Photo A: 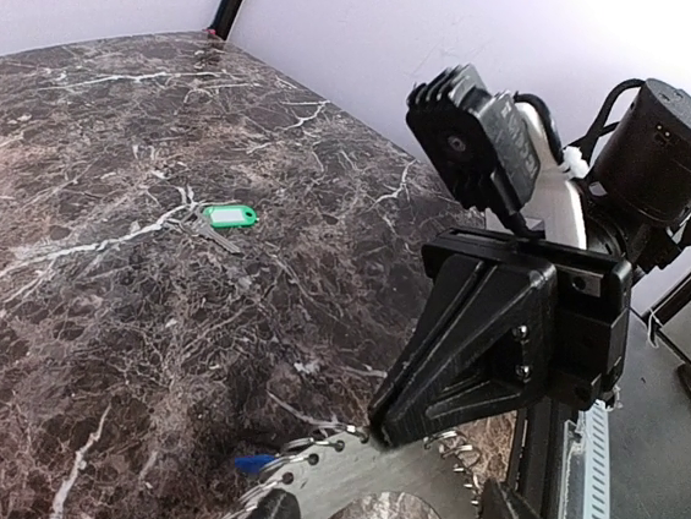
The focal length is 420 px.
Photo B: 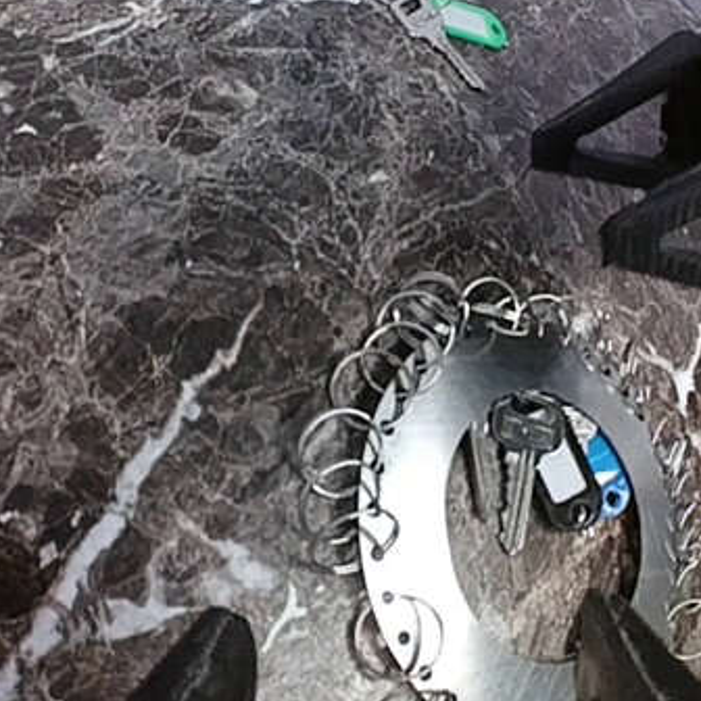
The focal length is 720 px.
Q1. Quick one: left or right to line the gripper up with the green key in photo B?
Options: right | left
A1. right

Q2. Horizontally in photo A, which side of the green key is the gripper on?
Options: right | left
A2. right

